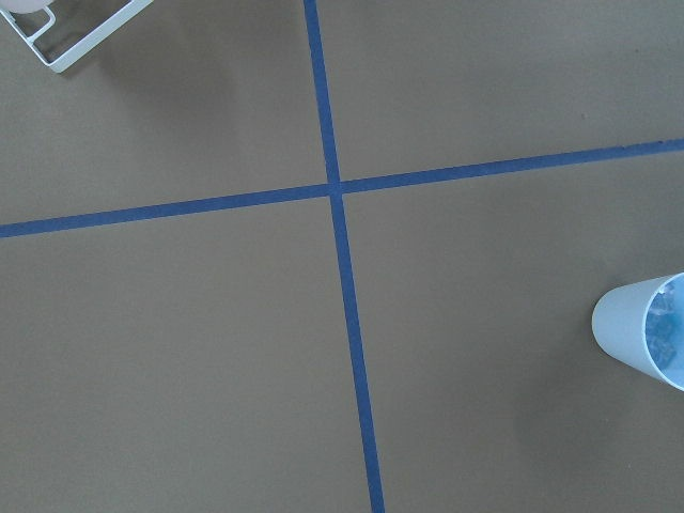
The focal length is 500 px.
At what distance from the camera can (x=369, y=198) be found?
0.392 meters

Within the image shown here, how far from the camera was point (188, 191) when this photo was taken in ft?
1.278

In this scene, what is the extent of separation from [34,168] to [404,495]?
0.384m

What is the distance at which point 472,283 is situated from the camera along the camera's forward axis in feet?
1.282

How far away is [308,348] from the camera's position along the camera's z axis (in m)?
0.386

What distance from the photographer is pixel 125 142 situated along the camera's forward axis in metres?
0.390

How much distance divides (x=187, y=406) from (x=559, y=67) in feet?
1.304

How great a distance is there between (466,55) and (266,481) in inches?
14.56

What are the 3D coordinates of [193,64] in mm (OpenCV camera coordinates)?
(-118, -155, 394)

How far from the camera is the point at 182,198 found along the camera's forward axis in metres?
0.389

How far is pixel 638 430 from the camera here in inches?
15.30

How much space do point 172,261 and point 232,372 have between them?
0.098 m

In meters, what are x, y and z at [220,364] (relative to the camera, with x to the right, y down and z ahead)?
(-0.094, 0.082, 0.384)

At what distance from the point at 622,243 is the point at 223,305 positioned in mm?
318

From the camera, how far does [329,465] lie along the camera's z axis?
15.06 inches

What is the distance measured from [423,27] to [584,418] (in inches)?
13.18

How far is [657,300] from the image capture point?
35.6 cm

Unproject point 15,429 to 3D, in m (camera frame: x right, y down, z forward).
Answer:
(-0.251, 0.130, 0.379)
